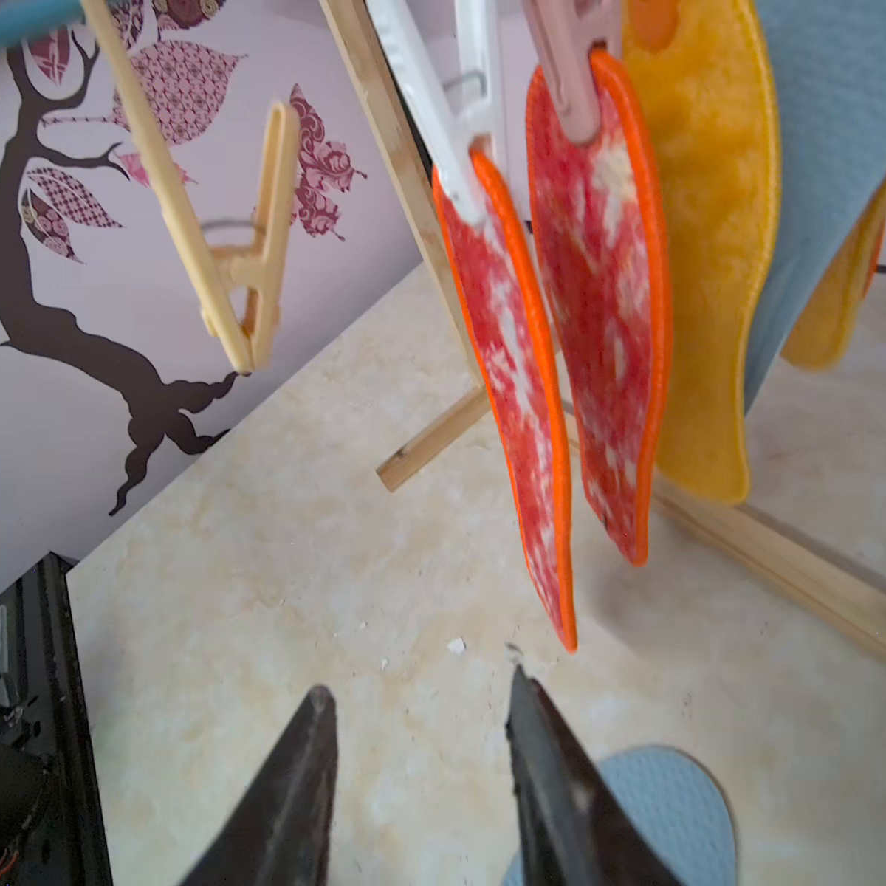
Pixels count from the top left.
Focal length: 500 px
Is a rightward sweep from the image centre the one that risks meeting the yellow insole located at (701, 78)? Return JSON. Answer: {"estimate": "yes"}
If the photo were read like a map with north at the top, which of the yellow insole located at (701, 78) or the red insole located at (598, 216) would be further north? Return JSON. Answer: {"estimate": "the yellow insole"}
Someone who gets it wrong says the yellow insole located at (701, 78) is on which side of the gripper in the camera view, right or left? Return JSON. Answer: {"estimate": "left"}
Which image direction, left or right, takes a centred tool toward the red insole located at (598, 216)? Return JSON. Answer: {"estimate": "right"}
